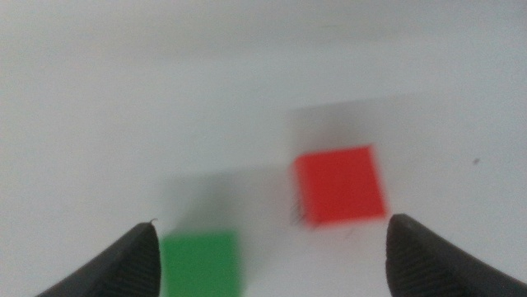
If you pan a magnifier upward starting at the photo's bottom edge, which of the red cube at <339, 182> or the green cube at <200, 264> does it pass over first?

The green cube

With image x growing to the right, if the target is the green cube at <200, 264> and the gripper is at the red cube at <339, 182>, is the error (target x minus gripper x) negative or positive?

Negative

Is the green cube at <200, 264>'s center x pixel coordinate greater than the red cube at <339, 182>'s?

No

Using the usual image convention with the origin at the top-left corner, which has a greater row index: the green cube at <200, 264> or the red cube at <339, 182>?

The green cube

